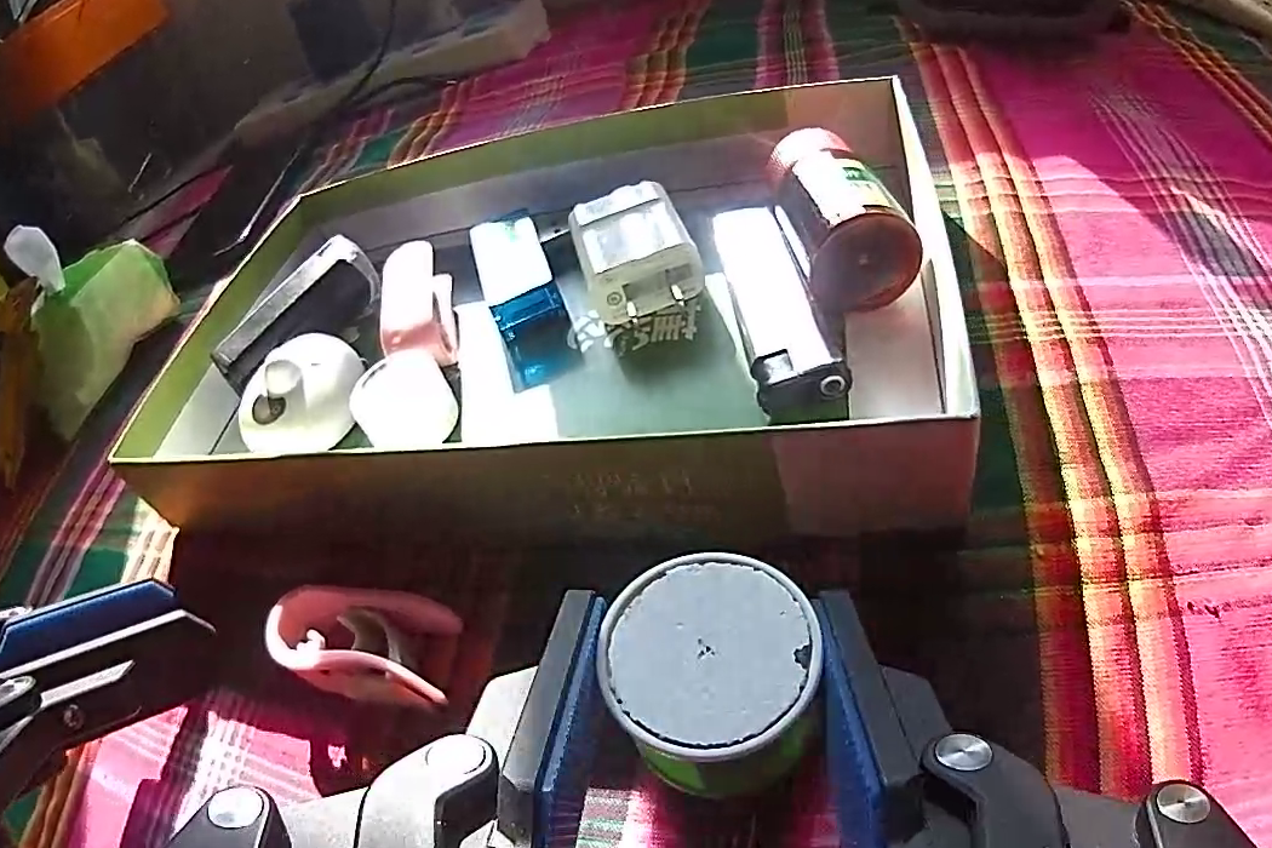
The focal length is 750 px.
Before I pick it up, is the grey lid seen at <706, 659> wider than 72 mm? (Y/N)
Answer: N
